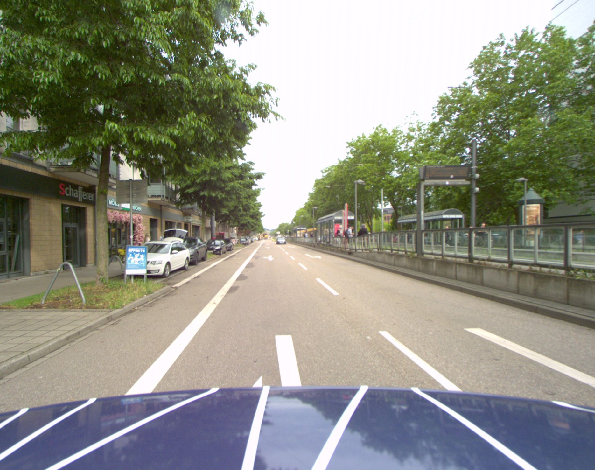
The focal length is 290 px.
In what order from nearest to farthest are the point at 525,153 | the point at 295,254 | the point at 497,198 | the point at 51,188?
the point at 51,188
the point at 295,254
the point at 525,153
the point at 497,198

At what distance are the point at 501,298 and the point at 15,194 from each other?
583 inches

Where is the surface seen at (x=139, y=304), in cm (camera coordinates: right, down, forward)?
(-401, 174, 685)

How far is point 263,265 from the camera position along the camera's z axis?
1685 cm

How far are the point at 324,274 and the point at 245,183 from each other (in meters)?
11.5

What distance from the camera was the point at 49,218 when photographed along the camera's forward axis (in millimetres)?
10884

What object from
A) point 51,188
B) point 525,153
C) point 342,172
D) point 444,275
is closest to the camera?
point 444,275

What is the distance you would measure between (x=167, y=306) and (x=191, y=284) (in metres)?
3.44

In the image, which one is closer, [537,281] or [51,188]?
[537,281]

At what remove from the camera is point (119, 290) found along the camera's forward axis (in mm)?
7494

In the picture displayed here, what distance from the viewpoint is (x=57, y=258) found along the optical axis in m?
11.2

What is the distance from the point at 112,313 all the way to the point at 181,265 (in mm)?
7231

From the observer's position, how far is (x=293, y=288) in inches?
374

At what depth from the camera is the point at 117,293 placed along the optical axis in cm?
736

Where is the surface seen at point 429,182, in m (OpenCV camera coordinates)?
(4.52, -1.81, 10.76)

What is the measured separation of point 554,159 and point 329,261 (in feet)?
87.2

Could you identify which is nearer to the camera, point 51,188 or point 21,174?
point 21,174

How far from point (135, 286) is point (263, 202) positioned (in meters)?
45.2

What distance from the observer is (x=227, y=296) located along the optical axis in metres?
8.19

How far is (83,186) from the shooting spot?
43.1 ft

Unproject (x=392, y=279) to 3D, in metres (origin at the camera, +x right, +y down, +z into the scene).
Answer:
(3.32, 1.60, 10.88)

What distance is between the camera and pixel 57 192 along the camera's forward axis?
1111cm

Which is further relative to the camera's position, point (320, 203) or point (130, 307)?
point (320, 203)
